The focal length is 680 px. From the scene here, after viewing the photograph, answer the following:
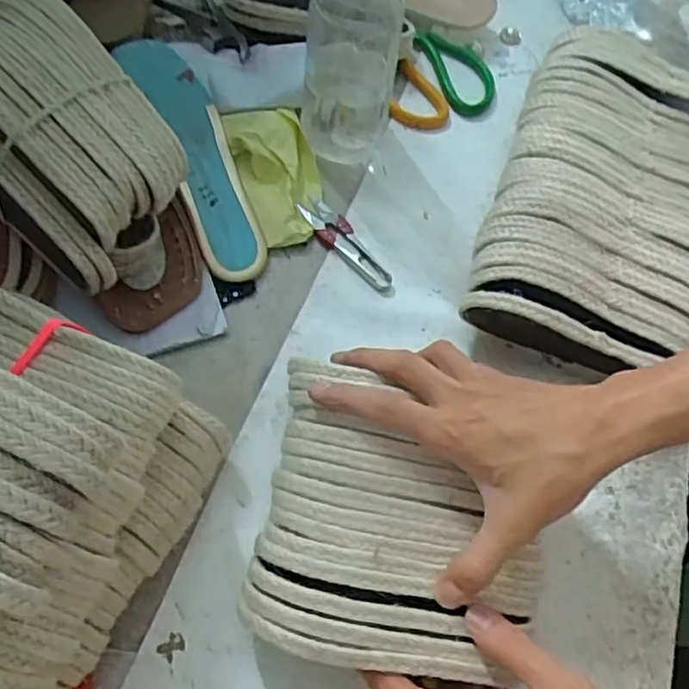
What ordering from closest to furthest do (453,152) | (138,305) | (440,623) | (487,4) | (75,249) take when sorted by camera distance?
(440,623), (75,249), (138,305), (453,152), (487,4)

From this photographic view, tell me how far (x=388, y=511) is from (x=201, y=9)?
19.04 inches

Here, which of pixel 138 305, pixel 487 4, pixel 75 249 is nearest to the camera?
pixel 75 249

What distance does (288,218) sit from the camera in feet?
1.737

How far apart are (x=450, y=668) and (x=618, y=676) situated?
4.87 inches

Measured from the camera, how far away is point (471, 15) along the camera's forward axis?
0.625 metres

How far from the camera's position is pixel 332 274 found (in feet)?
1.708

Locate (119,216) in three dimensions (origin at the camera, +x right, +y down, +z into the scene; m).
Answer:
(-0.144, -0.082, 0.438)

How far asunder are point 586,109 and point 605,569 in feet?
1.099

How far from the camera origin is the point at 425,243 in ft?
1.776

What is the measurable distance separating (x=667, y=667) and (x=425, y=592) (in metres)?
0.170

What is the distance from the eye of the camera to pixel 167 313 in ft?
1.627

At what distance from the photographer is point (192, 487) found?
1.354 ft

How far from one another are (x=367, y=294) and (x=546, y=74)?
223mm

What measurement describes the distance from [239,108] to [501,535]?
0.404 meters

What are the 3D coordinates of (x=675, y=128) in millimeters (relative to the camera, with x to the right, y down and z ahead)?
(256, -167, 528)

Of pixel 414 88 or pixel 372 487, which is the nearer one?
pixel 372 487

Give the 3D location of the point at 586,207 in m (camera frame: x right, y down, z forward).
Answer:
(0.168, -0.095, 0.476)

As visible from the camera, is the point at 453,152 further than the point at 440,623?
Yes

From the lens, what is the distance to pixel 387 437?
407mm

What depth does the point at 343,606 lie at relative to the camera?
0.370m

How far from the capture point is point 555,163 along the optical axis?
48.8 cm

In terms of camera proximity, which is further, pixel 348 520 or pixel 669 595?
pixel 669 595
